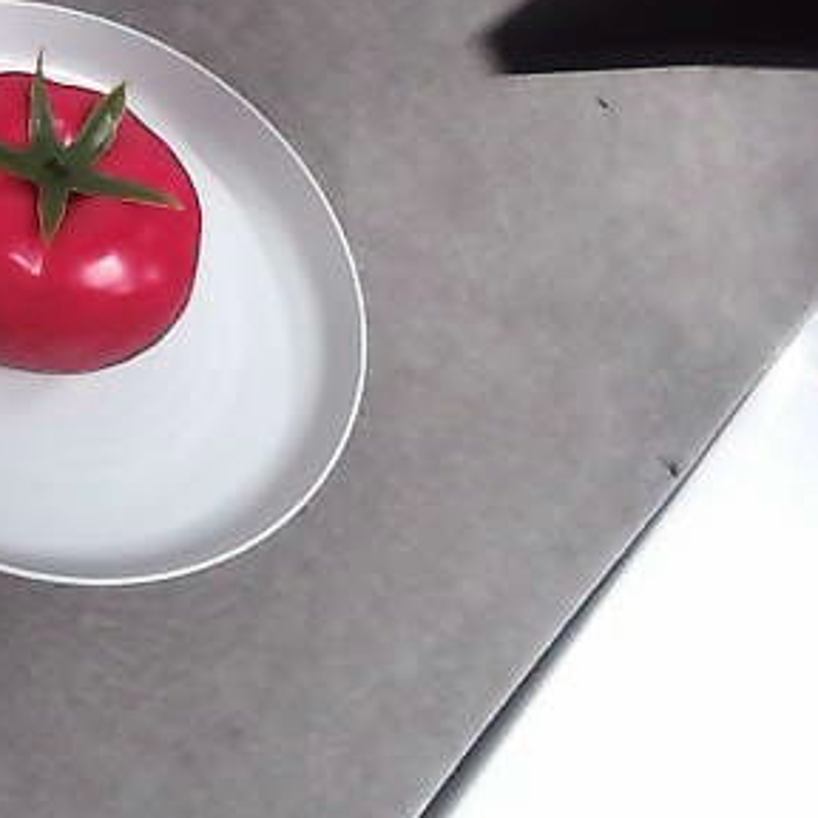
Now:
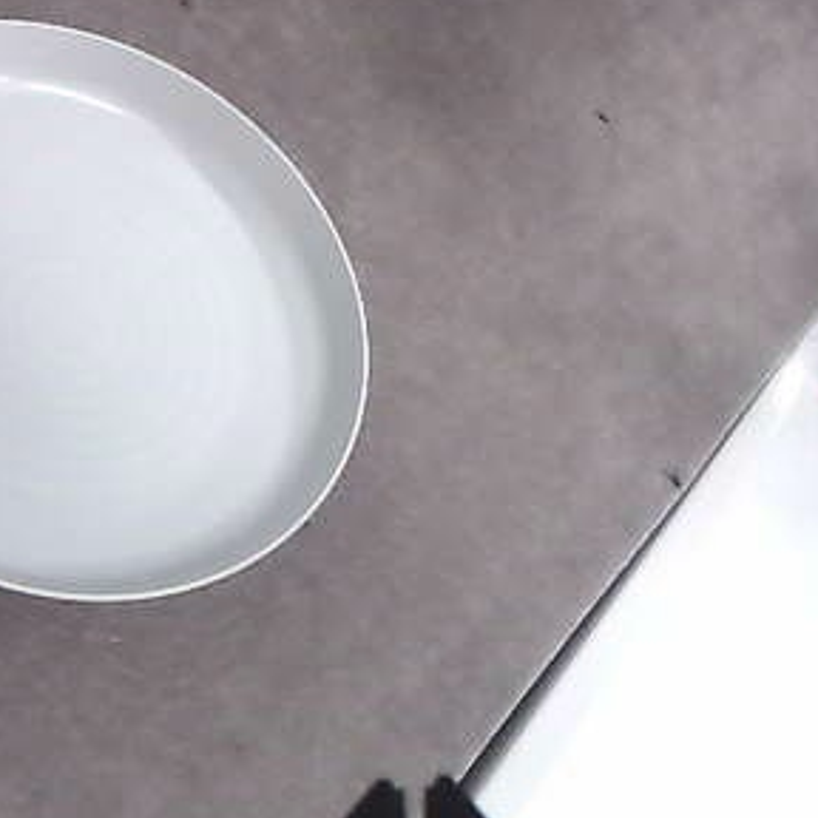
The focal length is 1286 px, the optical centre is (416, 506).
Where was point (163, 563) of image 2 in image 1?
[159, 547]
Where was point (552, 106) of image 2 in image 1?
[552, 92]
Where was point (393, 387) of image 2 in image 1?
[391, 373]
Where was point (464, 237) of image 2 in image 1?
[463, 222]
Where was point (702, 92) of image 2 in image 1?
[703, 79]
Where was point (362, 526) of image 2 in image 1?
[359, 512]
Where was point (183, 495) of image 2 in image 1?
[180, 479]
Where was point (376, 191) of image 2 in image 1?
[375, 176]
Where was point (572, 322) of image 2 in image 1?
[571, 309]
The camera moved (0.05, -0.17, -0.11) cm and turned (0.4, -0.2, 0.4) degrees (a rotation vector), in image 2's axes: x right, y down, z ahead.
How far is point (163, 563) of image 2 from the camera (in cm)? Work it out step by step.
Match in image 1: (159, 547)
Lens distortion: small
With the camera's turn undone = (159, 547) rotated by (-0.4, 0.2, -0.4) degrees = (164, 558)
Disparity in y = 558 − 563 = -5 px, too small to triangulate
Depth ≈ 38.1 cm
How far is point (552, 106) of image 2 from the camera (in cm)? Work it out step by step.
Match in image 1: (552, 92)
Lens distortion: small
With the camera's turn undone = (552, 92) rotated by (-0.4, 0.2, -0.4) degrees = (553, 101)
Disparity in y = 101 − 106 = -5 px, too small to triangulate
Depth ≈ 53.6 cm
